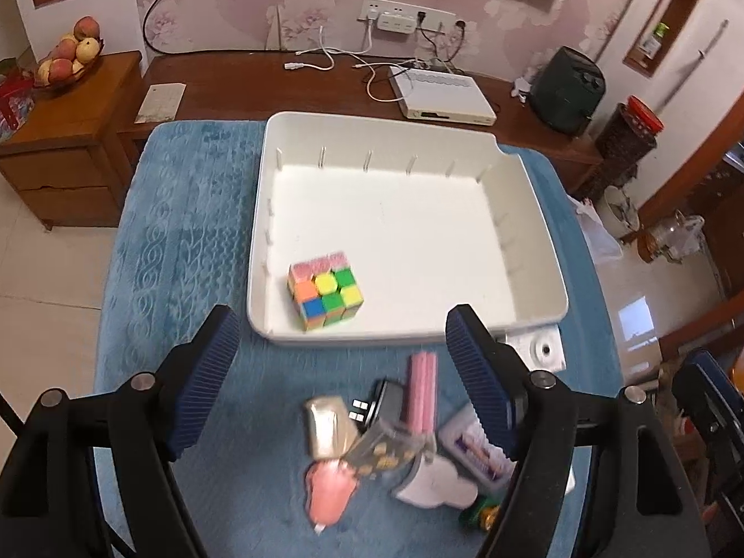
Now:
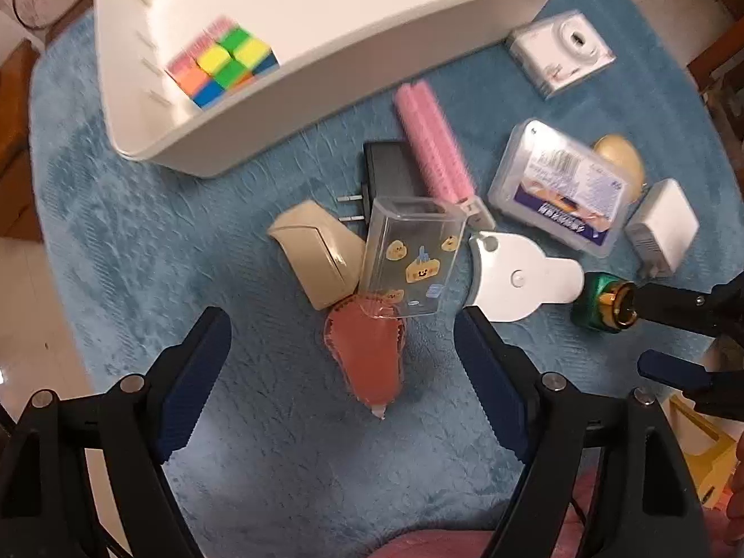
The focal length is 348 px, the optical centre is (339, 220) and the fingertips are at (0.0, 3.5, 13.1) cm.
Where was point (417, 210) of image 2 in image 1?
[399, 430]
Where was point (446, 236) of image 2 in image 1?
[408, 450]
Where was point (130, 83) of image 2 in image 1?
[260, 256]
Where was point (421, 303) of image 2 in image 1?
[376, 479]
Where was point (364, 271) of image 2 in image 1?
[353, 450]
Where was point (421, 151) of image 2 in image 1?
[413, 394]
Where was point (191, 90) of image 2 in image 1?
[303, 296]
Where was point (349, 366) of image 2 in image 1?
[315, 497]
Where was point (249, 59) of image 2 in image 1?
[348, 300]
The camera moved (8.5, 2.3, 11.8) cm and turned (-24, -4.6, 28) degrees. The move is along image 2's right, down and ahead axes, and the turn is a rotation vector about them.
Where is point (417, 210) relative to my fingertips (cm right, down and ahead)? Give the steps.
Same point in image 1: (399, 430)
Lens distortion: too large to triangulate
Depth by eye ≈ 18.1 cm
Right of the camera = (x - centre x) * depth / focal length = (417 - 339) * 18.1 / 348 = 4.1 cm
Down from the camera = (y - centre y) * depth / focal length = (210 - 220) * 18.1 / 348 = -0.5 cm
Offset = (right, down, depth) - fingertips = (4.1, -0.5, 18.1) - (0.0, 3.5, 13.1) = (4.1, -4.0, 5.0) cm
Between the fingers? no
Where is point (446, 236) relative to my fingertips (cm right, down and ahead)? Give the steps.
Same point in image 1: (408, 450)
Lens distortion: too large to triangulate
Depth by eye ≈ 16.7 cm
Right of the camera ≈ 5.3 cm
Down from the camera ≈ 0.8 cm
Offset = (right, down, depth) - fingertips = (5.3, 0.8, 16.7) - (0.0, 3.5, 13.1) = (5.3, -2.7, 3.6) cm
Between the fingers? no
